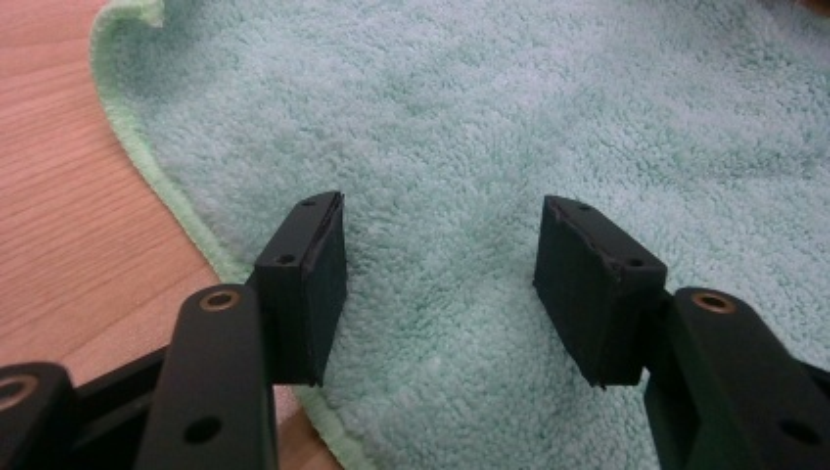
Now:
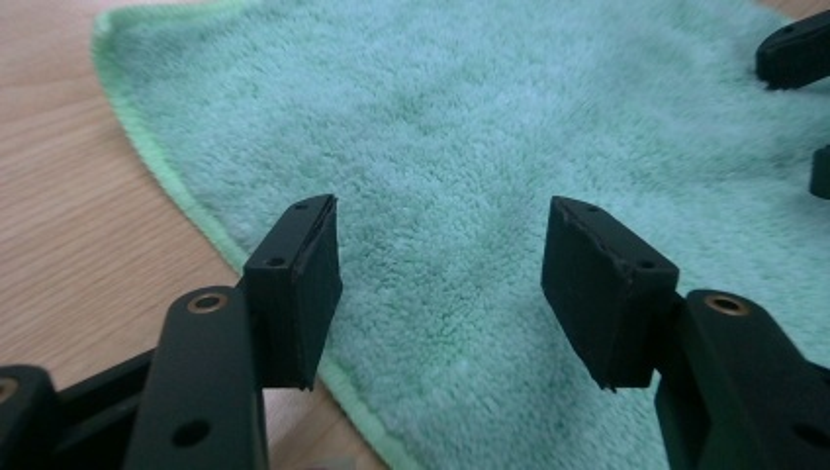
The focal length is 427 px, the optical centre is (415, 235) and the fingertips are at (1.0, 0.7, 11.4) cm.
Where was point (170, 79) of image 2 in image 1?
[154, 43]
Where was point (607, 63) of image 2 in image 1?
[617, 48]
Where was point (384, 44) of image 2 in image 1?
[378, 20]
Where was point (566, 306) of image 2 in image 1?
[558, 304]
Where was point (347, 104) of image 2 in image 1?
[332, 79]
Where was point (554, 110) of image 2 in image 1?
[556, 93]
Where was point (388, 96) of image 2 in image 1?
[377, 74]
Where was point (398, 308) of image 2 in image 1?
[367, 296]
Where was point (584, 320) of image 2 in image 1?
[575, 318]
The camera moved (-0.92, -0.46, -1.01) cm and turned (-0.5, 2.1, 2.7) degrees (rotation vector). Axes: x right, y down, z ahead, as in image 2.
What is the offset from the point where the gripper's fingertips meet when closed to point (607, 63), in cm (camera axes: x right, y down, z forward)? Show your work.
In image 1: (617, 48)
Lens distortion: small
Without the rotation = (617, 48) rotated by (0.5, -2.1, -2.7) degrees = (590, 38)
Parallax in y = 38 - 63 = -25 px
Pixels from centre = 38 - 235 = -197 px
Depth = (focal length · move down - pixels from centre · move ahead) / parallax = (427 · (-0.46) - (-197) · (-1.01)) / (-25) = (-196.42 - 198.97) / (-25) = -395.39 / (-25) = 15.8 cm
Right of the camera = (x - centre x) · depth / focal length = (607 - 415) · 15.8 / 427 = 7.1 cm
Down from the camera = (y - centre y) · depth / focal length = (63 - 235) · 15.8 / 427 = -6.4 cm
From the fingertips = (right, down, depth) - fingertips = (7.1, -6.4, 15.8) - (1.0, 0.7, 11.4) = (6.1, -7.1, 4.4) cm
Is that point where the fingertips would close? no
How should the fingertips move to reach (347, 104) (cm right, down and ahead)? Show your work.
In image 1: (332, 79)
Lens distortion: small
Without the rotation = (332, 79) rotated by (0.5, -2.1, -2.7) degrees = (308, 78)
Parallax in x = 308 - 347 = -39 px
Pixels from centre = 308 - 415 = -107 px
Depth = (focal length · move right - pixels from centre · move ahead) / parallax = (427 · (-0.92) - (-107) · (-1.01)) / (-39) = (-392.84 - 108.07) / (-39) = -500.91 / (-39) = 12.8 cm
Right of the camera = (x - centre x) · depth / focal length = (347 - 415) · 12.8 / 427 = -2.0 cm
Down from the camera = (y - centre y) · depth / focal length = (104 - 235) · 12.8 / 427 = -3.9 cm
From the fingertips = (right, down, depth) - fingertips = (-2.0, -3.9, 12.8) - (1.0, 0.7, 11.4) = (-3.0, -4.6, 1.4) cm
Is that point where the fingertips would close? no
